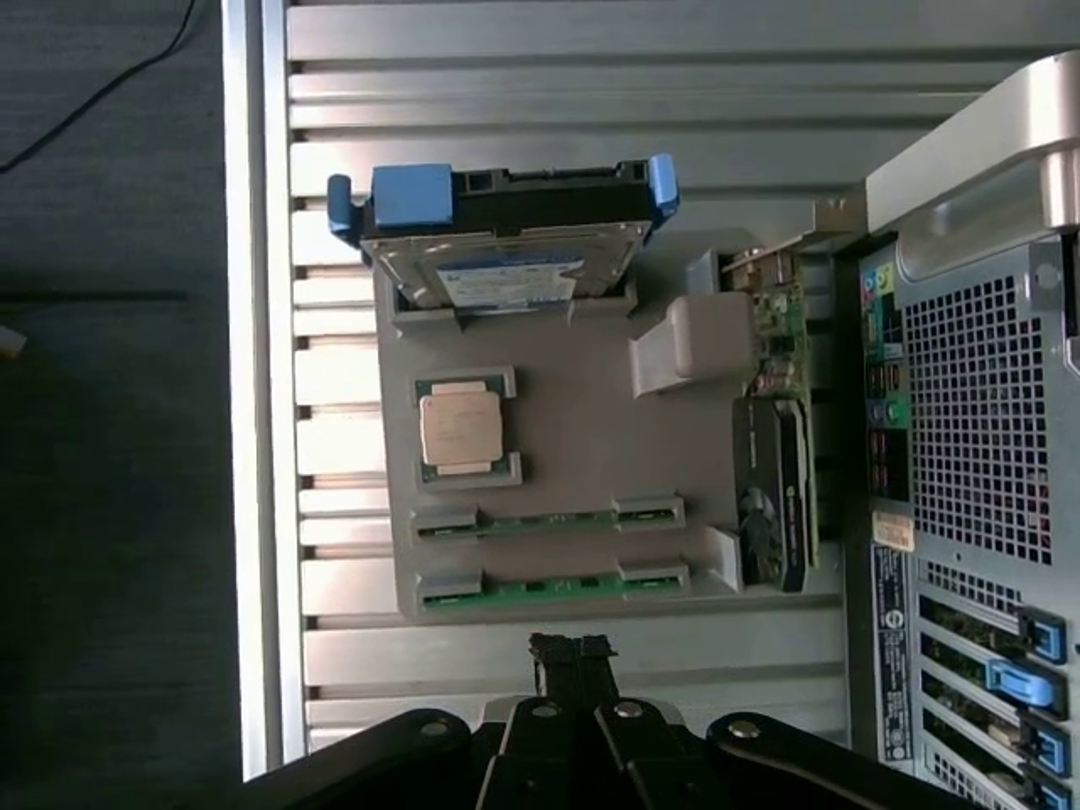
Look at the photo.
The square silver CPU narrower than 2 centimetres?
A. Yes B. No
B
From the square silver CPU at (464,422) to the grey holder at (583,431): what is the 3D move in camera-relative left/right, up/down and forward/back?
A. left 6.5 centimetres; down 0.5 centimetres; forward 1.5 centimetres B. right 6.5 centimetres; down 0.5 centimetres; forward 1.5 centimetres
B
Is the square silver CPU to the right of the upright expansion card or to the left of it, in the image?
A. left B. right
A
